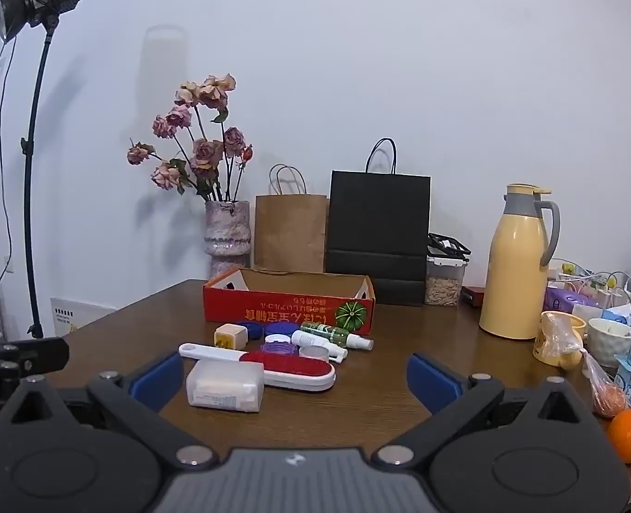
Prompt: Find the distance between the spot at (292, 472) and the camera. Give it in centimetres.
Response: I'd say 4.9 centimetres.

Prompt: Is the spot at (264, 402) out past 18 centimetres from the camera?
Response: yes

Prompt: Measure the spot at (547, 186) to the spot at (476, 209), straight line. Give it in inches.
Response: roughly 10.6 inches

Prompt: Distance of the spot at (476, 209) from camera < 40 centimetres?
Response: no

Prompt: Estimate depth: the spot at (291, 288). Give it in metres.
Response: 0.864 metres.

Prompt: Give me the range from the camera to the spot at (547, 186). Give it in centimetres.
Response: The spot at (547, 186) sits about 86.5 centimetres away.

